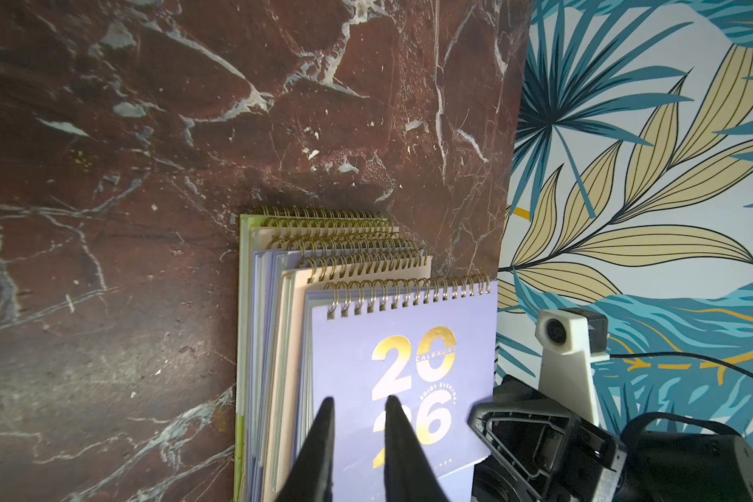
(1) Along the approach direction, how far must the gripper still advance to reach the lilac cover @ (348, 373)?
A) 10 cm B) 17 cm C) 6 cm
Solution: C
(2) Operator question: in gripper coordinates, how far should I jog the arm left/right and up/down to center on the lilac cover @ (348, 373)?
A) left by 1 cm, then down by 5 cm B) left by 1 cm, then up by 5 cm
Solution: A
